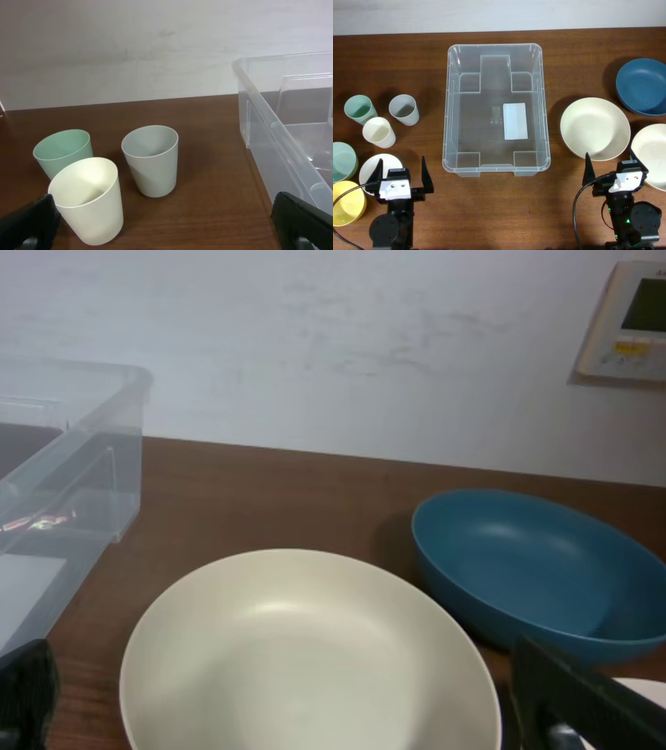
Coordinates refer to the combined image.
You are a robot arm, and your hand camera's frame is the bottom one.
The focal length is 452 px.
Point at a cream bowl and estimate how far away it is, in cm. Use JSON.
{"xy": [311, 658], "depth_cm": 30.9}
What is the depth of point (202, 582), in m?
0.31
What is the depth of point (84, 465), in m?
0.31
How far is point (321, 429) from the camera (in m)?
0.60
